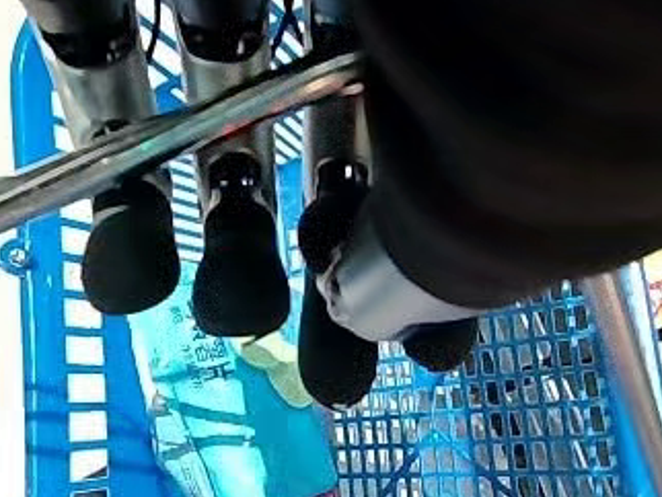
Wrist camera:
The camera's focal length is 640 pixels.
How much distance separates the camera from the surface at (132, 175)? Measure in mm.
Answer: 107
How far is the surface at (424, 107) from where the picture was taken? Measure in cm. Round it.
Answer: 7
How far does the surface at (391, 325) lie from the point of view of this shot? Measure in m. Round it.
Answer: 0.11
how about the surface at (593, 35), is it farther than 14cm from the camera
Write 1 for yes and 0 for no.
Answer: 0
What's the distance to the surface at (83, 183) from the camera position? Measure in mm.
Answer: 104
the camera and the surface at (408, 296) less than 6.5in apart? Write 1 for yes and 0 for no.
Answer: 1
